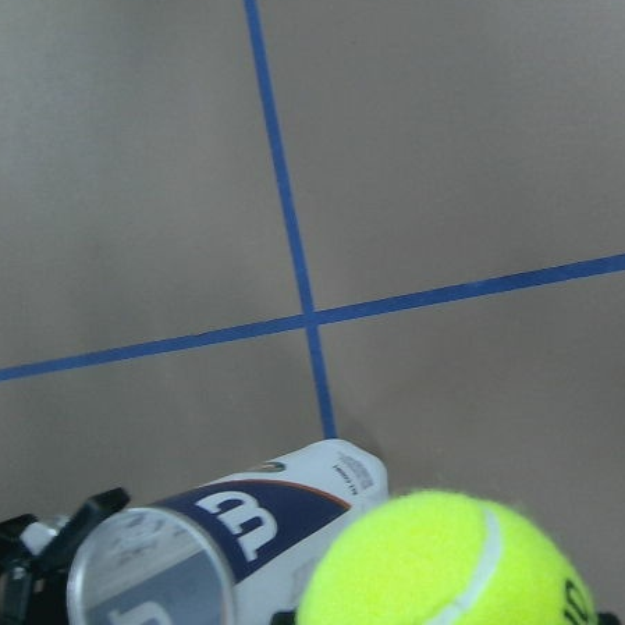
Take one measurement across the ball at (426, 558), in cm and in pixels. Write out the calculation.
True size: about 5.3 cm
Edges: (323, 558), (565, 558)
Apparent size = 565 - 323 = 242 px
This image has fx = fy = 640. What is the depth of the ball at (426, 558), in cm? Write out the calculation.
Depth = focal length * true size / apparent size = 640 * 5.3 / 242 = 14.0 cm
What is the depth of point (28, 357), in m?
0.546
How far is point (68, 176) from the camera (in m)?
0.529
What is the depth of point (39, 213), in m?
0.539
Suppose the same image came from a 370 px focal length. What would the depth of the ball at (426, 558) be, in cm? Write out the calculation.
Depth = focal length * true size / apparent size = 370 * 5.3 / 242 = 8.1 cm
